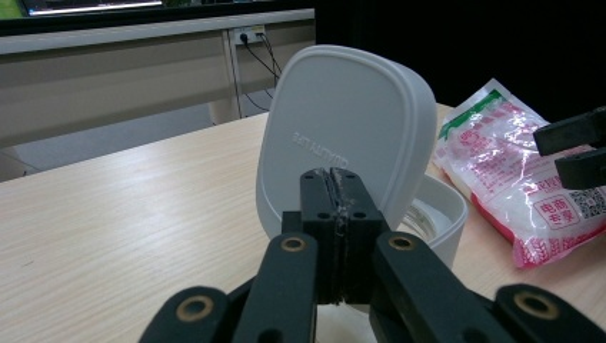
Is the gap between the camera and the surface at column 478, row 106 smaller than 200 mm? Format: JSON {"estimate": false}
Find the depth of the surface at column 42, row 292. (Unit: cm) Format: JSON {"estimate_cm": 24.4}
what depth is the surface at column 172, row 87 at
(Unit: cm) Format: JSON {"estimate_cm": 137.5}
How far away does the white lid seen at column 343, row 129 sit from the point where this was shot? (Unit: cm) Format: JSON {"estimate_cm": 13.5}
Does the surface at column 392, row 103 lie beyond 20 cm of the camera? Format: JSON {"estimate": false}
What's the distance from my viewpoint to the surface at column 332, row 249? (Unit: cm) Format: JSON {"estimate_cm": 8.4}
